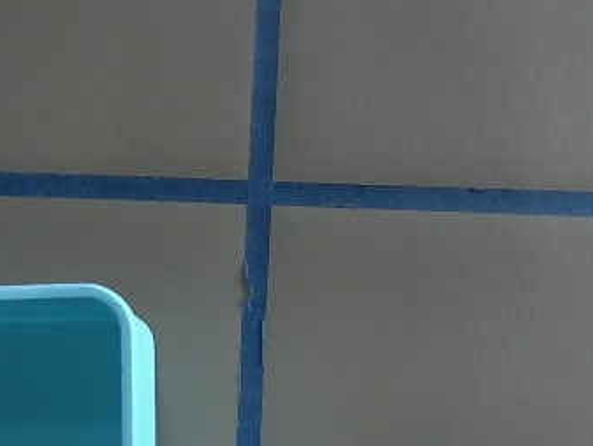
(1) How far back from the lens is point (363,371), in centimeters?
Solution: Point (363,371) sits about 33.8cm away.
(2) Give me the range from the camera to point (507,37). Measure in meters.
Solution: That's 0.356m.
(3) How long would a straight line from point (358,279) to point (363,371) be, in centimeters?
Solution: Around 3.8cm.
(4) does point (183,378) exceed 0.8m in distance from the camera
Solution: no
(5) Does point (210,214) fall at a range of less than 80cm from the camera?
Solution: yes
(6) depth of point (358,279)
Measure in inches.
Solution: Estimated at 13.5in.
